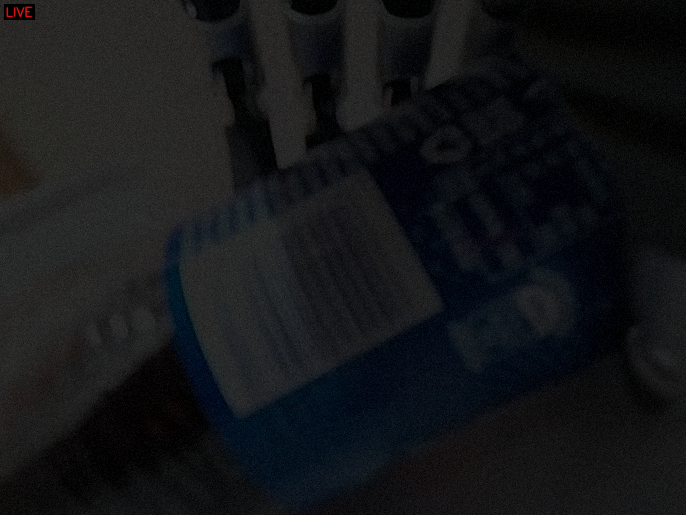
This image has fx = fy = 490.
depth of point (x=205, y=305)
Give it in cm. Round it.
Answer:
9 cm
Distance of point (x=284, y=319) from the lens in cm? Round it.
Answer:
9 cm
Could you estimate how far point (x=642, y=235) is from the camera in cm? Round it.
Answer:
7 cm
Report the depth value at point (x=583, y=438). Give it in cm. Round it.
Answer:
10 cm
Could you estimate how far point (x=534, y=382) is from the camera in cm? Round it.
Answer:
9 cm
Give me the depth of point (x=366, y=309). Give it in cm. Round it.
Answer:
9 cm
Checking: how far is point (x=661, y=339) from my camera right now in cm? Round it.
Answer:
8 cm
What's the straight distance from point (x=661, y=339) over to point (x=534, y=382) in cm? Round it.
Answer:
2 cm
